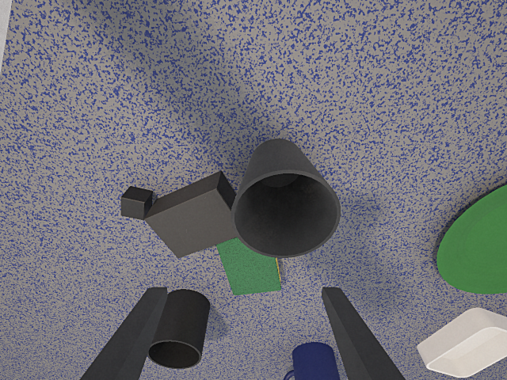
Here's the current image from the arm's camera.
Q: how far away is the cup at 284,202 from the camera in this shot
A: Looks like 29.0 cm.
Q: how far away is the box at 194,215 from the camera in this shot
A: Looks like 28.9 cm.
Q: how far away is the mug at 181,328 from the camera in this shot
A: Looks like 36.4 cm.
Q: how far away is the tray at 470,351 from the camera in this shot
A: Looks like 49.6 cm.
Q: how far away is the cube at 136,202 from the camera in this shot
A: Looks like 30.0 cm.
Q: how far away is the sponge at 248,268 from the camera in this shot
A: Looks like 35.2 cm.
